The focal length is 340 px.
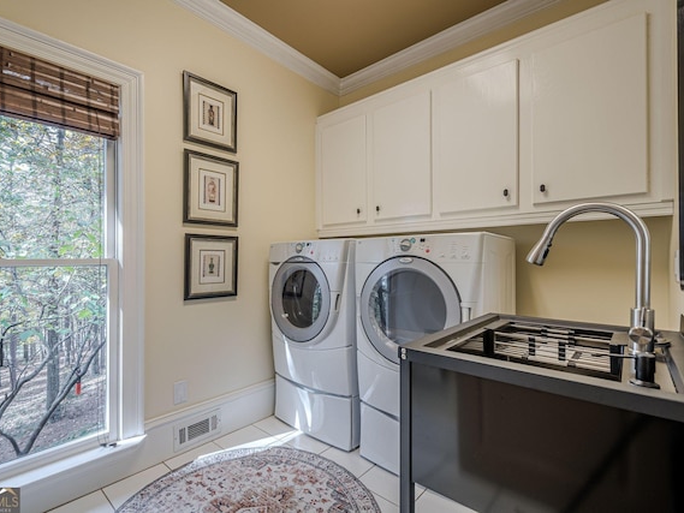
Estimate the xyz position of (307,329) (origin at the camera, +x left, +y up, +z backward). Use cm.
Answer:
(23, -46, -213)

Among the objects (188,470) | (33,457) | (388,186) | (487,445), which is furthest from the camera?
(388,186)

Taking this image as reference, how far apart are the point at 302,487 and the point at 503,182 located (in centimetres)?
184

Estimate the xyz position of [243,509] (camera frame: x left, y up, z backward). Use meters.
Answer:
(0.43, -1.11, -1.46)

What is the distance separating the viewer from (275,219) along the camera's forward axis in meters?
2.44

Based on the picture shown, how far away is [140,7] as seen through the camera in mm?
1743

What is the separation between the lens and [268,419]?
2324mm

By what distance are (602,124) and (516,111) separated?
378 millimetres

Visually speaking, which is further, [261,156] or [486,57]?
[261,156]

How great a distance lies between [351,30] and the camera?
2.26m

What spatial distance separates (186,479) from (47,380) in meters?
0.82

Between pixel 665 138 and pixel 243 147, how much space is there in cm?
214

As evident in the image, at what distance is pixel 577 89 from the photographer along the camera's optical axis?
1.61 metres

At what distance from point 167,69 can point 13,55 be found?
68 centimetres

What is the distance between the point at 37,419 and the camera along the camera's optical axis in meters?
1.50

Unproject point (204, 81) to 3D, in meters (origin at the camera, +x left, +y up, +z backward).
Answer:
(0.83, 1.06, -2.00)

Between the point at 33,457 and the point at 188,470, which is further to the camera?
the point at 188,470

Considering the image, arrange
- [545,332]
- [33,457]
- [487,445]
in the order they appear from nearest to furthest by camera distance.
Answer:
[487,445], [545,332], [33,457]

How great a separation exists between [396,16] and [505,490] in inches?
96.3

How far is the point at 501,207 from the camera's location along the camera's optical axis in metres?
1.84

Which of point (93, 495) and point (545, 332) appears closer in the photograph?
point (545, 332)

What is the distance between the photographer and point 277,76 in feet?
8.10

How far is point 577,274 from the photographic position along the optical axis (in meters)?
1.87
